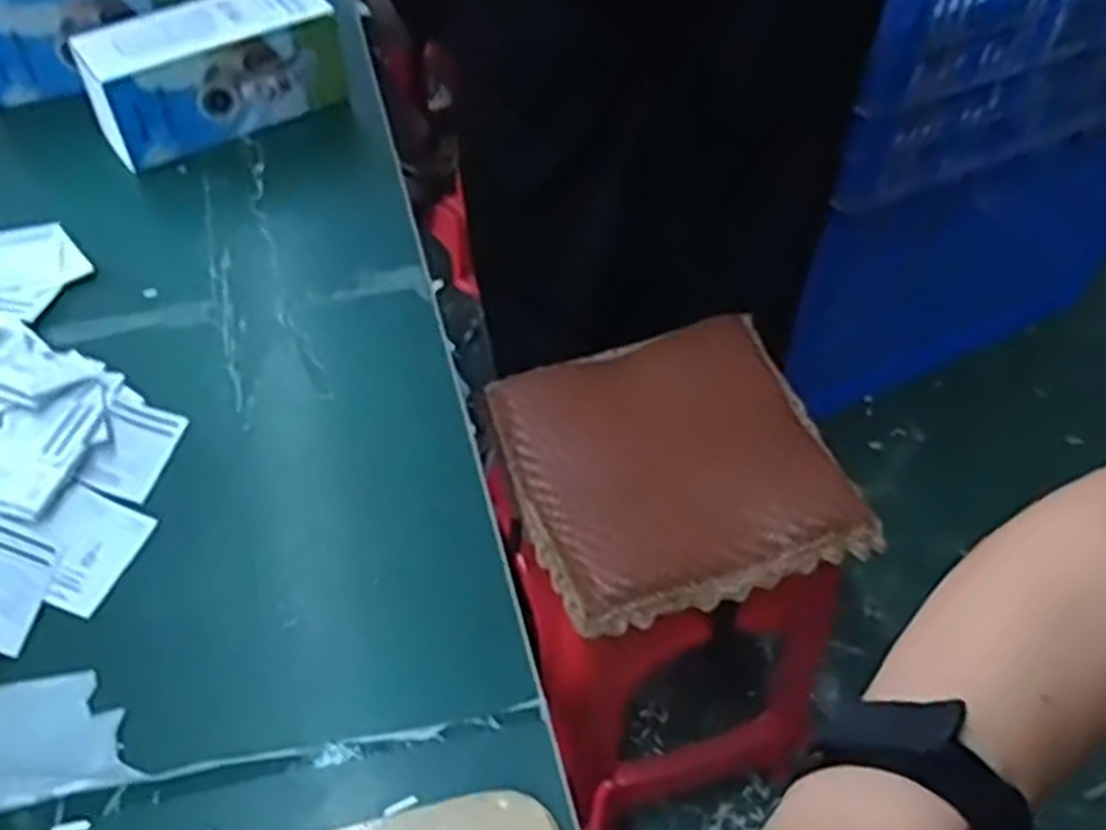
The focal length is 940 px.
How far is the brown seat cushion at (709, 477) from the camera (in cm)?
85.7
